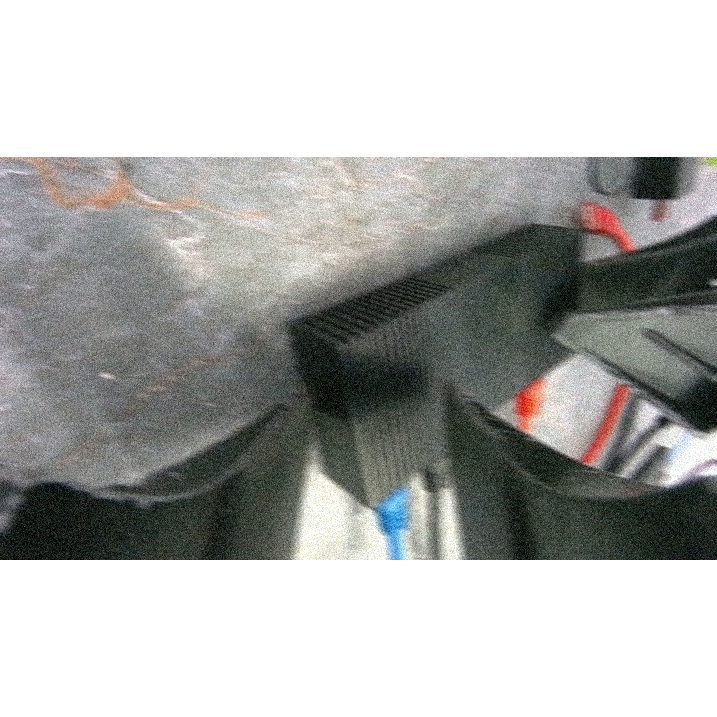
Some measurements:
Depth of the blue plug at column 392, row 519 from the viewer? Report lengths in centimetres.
17.9 cm
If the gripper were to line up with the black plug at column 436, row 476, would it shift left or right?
right
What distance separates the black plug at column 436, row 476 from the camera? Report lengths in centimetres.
19.9 cm
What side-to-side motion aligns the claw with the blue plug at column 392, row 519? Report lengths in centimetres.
right by 0.5 cm
